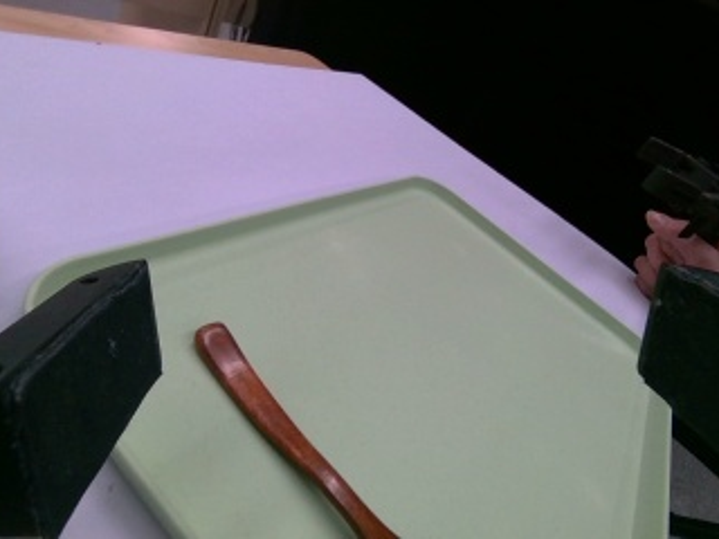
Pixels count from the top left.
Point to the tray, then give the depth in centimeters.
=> <457, 337>, 30.6 cm
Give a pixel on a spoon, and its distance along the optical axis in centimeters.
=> <281, 427>, 19.0 cm
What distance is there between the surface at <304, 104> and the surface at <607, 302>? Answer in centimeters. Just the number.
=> 36.3
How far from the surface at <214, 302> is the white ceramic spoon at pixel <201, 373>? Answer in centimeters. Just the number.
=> not found
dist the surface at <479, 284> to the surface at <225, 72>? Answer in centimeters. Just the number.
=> 31.6
